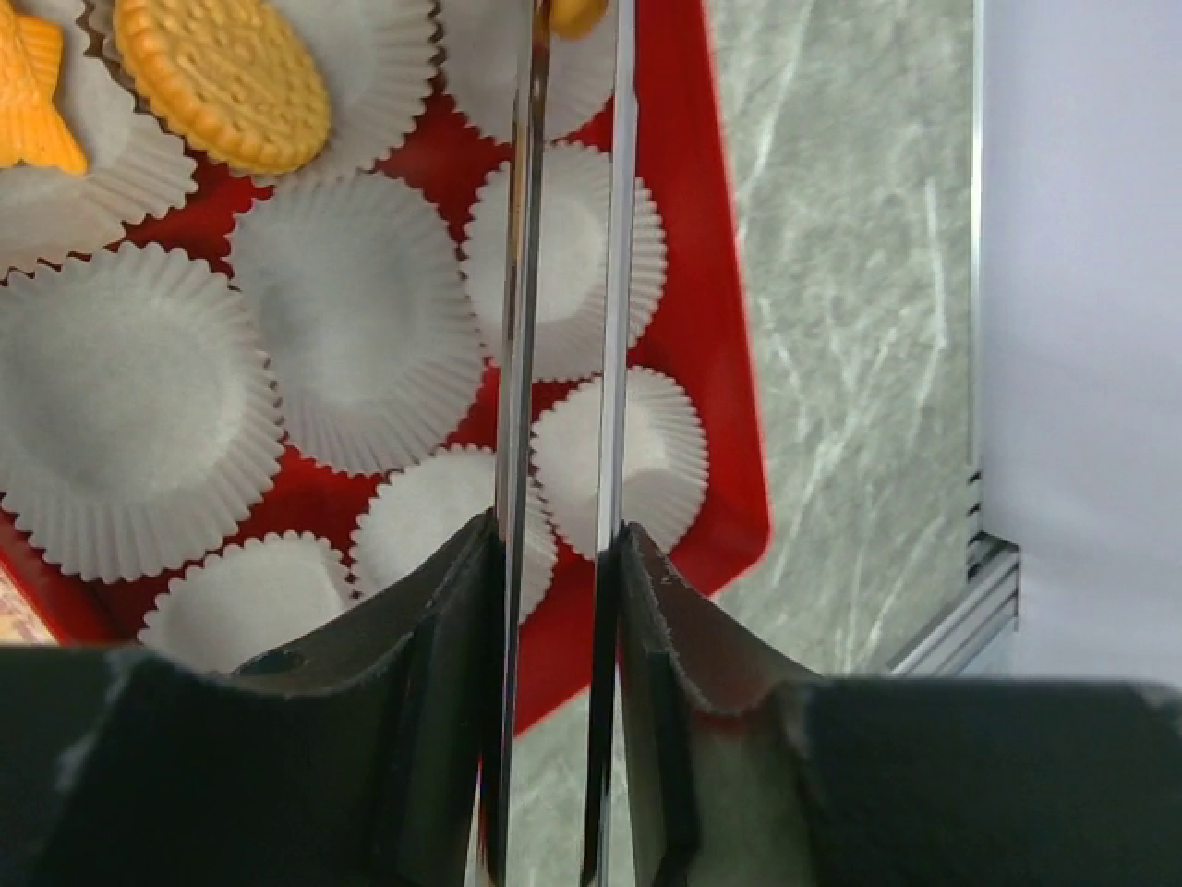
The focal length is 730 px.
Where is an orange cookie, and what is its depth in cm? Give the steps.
Position in the image: (224, 69)
Opposite edges: (135, 86), (324, 86)
Apparent size = 324 − 135 = 189 px
Physical size ≈ 4.2 cm
Distance = focal length × physical size / apparent size = 730 × 4.2 / 189 = 16.2 cm
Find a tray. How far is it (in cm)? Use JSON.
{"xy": [695, 340], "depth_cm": 25.7}
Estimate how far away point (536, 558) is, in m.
0.257
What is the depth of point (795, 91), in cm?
30.2
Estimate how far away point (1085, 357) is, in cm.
45.2
